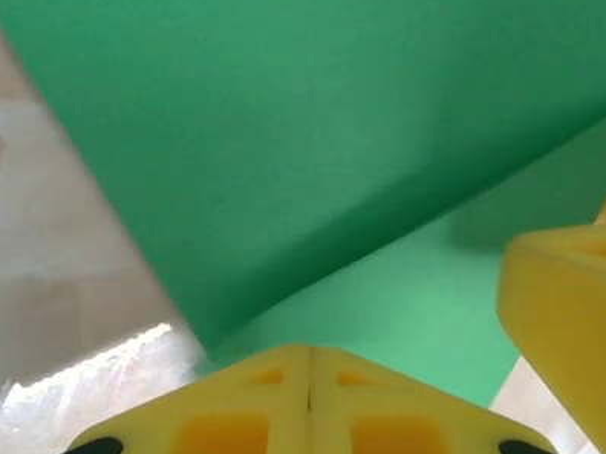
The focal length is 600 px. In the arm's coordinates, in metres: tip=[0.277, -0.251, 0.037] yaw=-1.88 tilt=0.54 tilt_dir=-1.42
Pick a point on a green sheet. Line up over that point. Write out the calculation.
Green sheet: at (305, 12)
Where the gripper would land: (260, 320)
Error right in the picture: about 0.008 m
Error up in the picture: about 0.055 m
Picture right, in the arm's axes = (cos(yaw), sin(yaw)) = (cos(-1.88), sin(-1.88)) = (-0.304, -0.953)
Picture up, in the arm's axes = (-sin(yaw), cos(yaw)) = (0.953, -0.304)
Move = error right * picture right + error up * picture up = 0.008 * (-0.304, -0.953) + 0.055 * (0.953, -0.304) = (0.050, -0.024) m
New position = tip + move = (0.277, -0.251) + (0.050, -0.024) = (0.327, -0.275) m
Distance to move = sqrt(0.050^2 + (-0.024)^2) = 0.055 m
Lined up before the move (within 0.02 m)? 0.055 >= 0.02, so no
